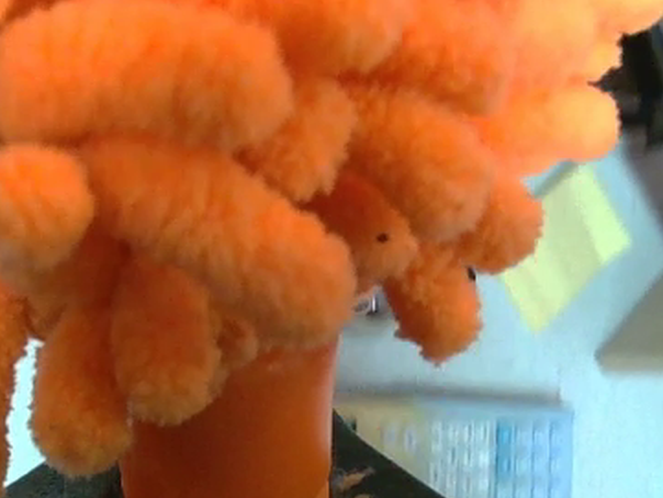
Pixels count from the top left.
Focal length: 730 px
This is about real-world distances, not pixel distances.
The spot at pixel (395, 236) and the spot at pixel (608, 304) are 36.5 cm apart.
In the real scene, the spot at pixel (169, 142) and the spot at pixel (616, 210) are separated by 39.3 cm, point to point.
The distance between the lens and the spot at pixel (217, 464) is 7.1 cm.
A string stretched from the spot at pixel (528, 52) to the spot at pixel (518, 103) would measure 0.5 cm.
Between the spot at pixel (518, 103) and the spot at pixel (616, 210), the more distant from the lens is the spot at pixel (616, 210).
